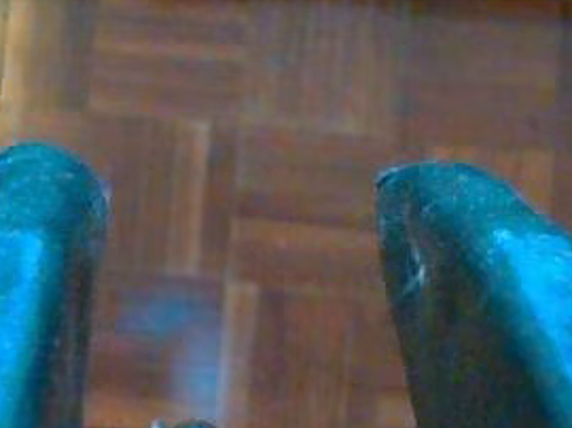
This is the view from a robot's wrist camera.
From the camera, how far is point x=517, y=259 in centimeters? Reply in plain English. Estimated at 7.3 centimetres.
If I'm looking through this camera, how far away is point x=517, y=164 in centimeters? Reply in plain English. Depth: 73.7 centimetres.
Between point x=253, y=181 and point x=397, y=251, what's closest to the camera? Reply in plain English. Point x=397, y=251, by the look of it.
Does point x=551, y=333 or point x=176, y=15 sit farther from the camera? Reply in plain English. Point x=176, y=15 is the more distant one.
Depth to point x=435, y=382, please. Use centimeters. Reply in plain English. 8.9 centimetres.
